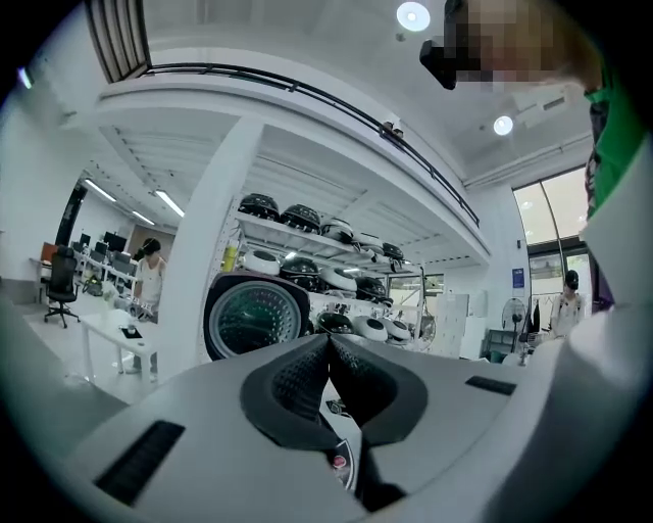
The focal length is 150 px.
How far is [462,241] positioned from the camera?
7.642 feet

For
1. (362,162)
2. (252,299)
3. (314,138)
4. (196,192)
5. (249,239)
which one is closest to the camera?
(252,299)

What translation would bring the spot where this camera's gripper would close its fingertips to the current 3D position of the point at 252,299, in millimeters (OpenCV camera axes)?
(-188, 43, 248)

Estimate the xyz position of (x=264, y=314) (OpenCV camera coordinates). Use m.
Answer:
(-0.156, 0.138, 0.376)

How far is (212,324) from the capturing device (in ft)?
1.00

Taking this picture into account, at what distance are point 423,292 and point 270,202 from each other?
6.071 ft

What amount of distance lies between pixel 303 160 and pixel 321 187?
53.4cm

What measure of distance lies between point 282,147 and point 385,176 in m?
1.06

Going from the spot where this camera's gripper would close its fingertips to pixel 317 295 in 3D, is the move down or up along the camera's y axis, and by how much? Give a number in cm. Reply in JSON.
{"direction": "down", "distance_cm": 19.6}

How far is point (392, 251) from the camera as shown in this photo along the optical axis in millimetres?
1542

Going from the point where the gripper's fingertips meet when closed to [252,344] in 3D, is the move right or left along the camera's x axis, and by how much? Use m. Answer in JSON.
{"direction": "left", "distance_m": 0.200}

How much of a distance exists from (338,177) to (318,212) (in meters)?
1.07

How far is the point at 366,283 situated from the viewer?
1421 mm

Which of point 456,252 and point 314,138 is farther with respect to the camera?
point 456,252

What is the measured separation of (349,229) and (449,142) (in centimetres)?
427.5

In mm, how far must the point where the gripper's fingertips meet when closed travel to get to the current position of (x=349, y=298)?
1143

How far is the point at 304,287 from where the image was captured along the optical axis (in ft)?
3.51

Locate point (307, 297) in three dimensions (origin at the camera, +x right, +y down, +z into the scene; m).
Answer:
(-0.047, 0.099, 0.411)

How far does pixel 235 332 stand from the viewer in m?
0.34

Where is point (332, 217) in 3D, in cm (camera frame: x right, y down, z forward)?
(13.9, -87.3, 299.5)

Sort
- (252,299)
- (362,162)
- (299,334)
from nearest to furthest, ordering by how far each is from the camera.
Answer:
(252,299), (299,334), (362,162)

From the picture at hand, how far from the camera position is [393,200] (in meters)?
1.79

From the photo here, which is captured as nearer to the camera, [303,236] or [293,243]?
[303,236]

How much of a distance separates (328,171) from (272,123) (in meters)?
0.93

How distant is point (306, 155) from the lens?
1.31 metres

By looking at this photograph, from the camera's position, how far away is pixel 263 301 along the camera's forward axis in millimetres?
372

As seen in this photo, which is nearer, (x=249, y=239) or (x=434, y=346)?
(x=249, y=239)
